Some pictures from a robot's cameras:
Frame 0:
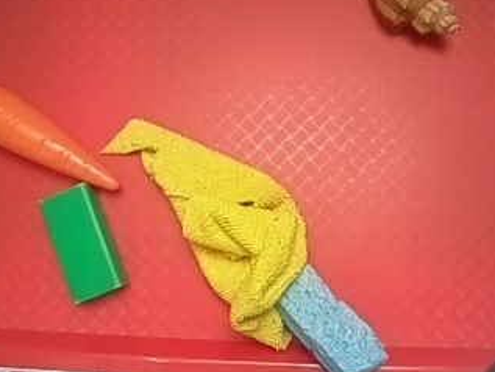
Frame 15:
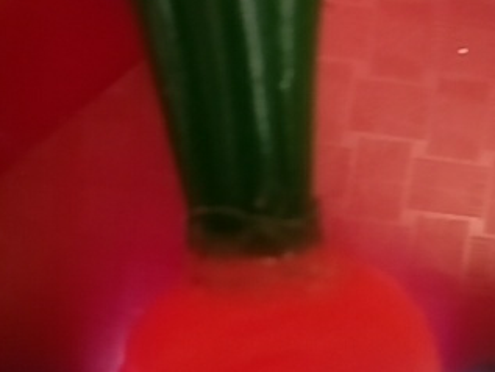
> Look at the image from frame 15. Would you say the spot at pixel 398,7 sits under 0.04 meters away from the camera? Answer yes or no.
no
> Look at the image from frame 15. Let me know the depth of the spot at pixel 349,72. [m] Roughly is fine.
approx. 0.09 meters
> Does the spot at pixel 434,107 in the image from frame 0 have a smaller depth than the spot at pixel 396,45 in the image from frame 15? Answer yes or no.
no
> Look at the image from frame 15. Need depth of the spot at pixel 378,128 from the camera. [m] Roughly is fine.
approx. 0.08 meters
